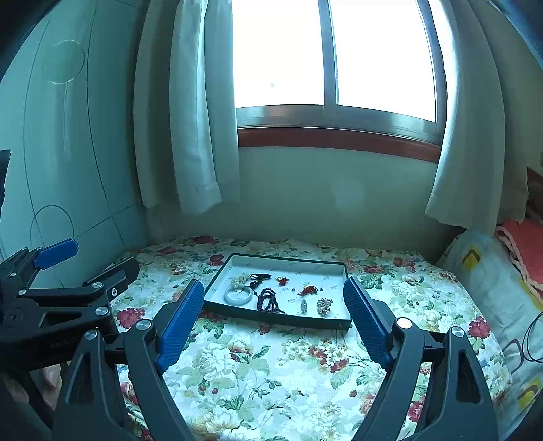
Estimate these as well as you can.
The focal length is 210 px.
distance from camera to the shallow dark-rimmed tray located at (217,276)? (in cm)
~52.1 cm
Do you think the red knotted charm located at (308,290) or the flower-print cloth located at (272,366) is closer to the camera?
the flower-print cloth
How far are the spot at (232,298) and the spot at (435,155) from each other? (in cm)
~86.7 cm
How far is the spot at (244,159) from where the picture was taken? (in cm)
~75.2 cm
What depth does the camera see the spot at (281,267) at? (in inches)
~23.3 in
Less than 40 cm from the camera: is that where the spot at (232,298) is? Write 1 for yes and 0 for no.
0
